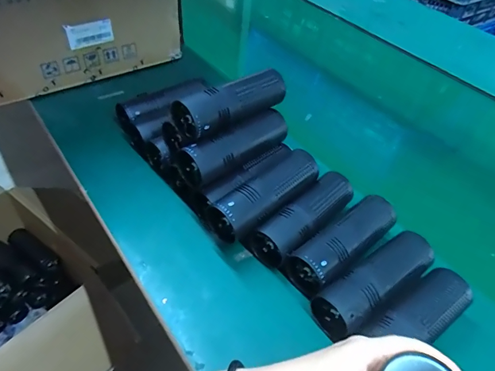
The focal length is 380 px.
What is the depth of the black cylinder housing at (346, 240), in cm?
48.9
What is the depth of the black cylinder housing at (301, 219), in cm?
50.7
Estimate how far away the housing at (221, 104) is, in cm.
52.3
